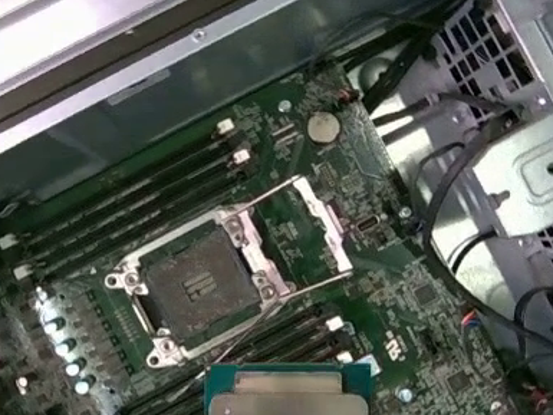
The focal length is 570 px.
what depth is the black square socket @ [201, 289] at
351 mm

Estimate the distance from the camera to the spot at pixel [164, 263].
349 mm

What depth does the camera see the spot at pixel [318, 137] at?
357 mm

Of the spot at pixel [306, 45] and the spot at pixel [415, 45], which has the smaller depth?
The spot at pixel [306, 45]

Camera distance of the spot at pixel [226, 45]?
225 mm

Quick one: depth of the spot at pixel [418, 13]?
372 mm

Looking at this photo, what's the depth of the spot at pixel [223, 171]?
354 mm

Find the real distance, not the image one, between the black square socket @ [201, 289] and the spot at pixel [226, 45].
172 mm

